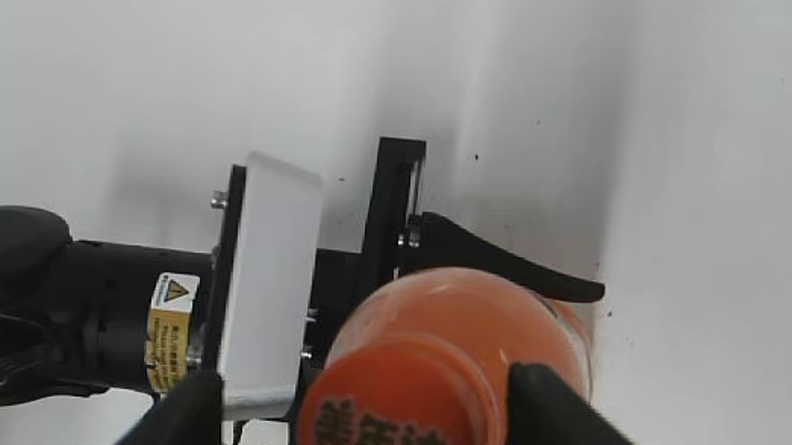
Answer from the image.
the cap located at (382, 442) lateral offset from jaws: right 2 mm
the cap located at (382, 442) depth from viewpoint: 113 mm
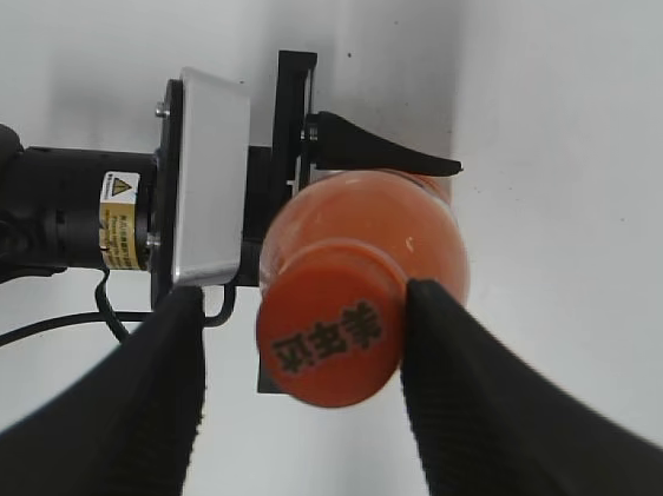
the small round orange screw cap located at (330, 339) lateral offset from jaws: right 4 mm
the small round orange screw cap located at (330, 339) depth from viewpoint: 109 mm
